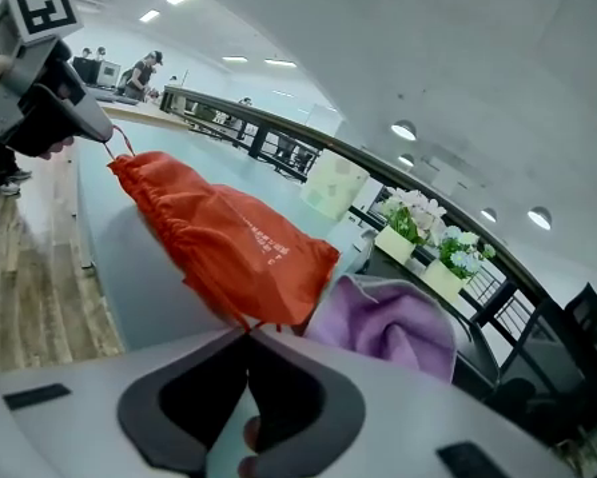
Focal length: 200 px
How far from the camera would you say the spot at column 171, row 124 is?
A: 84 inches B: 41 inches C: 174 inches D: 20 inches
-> B
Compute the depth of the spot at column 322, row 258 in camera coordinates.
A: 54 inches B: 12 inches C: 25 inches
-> B
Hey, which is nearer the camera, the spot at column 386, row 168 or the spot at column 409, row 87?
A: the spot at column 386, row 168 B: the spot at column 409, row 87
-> A
